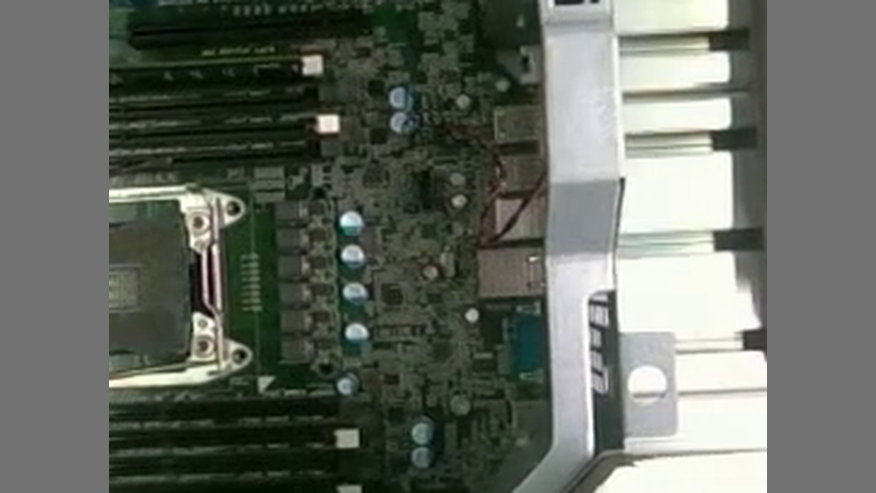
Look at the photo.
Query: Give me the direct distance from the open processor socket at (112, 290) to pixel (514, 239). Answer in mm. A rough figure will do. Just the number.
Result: 153
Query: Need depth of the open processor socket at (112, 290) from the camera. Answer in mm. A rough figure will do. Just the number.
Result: 355
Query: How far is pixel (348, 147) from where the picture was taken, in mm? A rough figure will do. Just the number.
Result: 358
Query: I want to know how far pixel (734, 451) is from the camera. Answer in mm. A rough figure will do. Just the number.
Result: 375
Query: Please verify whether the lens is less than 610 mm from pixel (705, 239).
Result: yes
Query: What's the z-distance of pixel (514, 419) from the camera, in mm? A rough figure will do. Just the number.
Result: 346
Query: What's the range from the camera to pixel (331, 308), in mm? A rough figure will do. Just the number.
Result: 357
